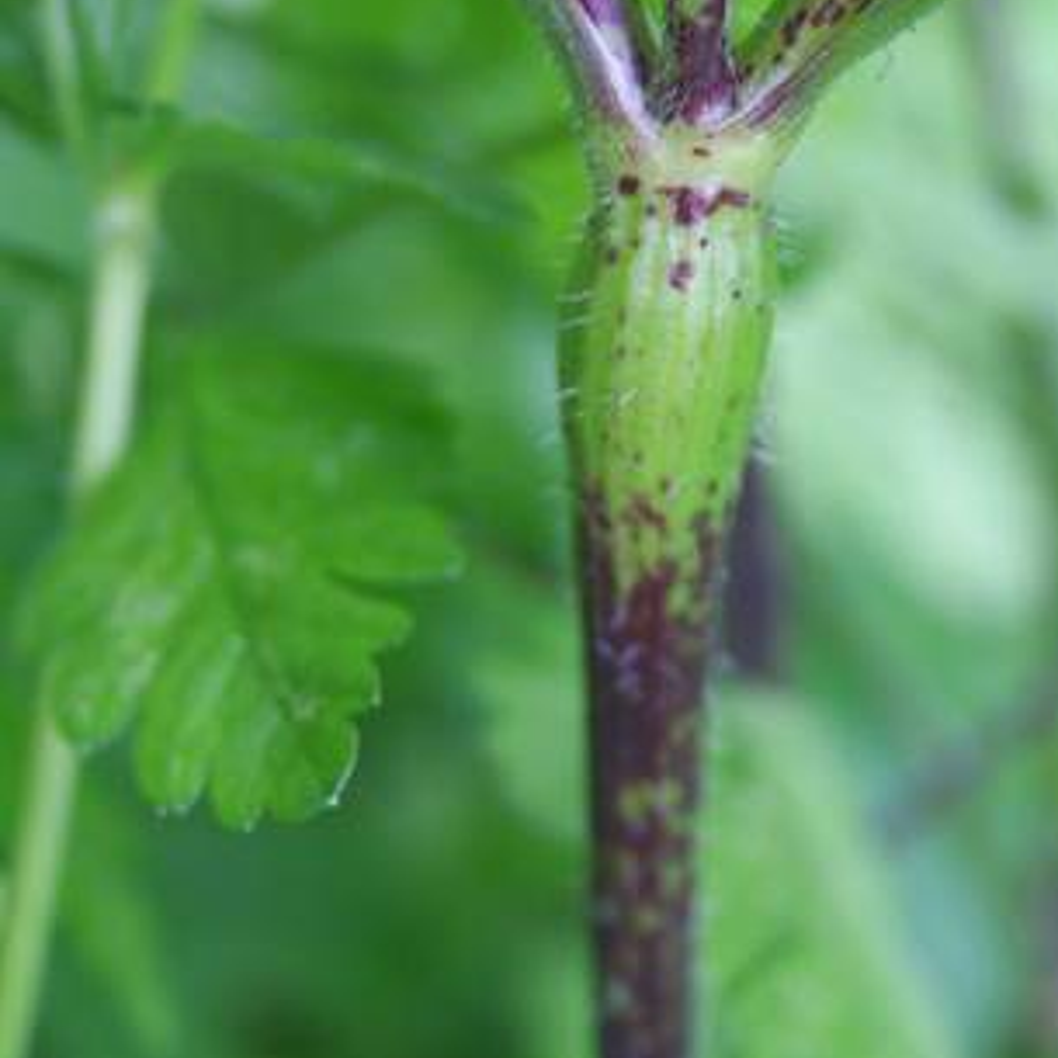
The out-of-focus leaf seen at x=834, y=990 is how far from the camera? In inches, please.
Roughly 7 inches from the viewpoint.
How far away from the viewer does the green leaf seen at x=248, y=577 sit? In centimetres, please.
About 17 centimetres.
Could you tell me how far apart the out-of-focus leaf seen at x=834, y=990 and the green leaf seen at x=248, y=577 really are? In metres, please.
About 0.04 metres, straight-line.
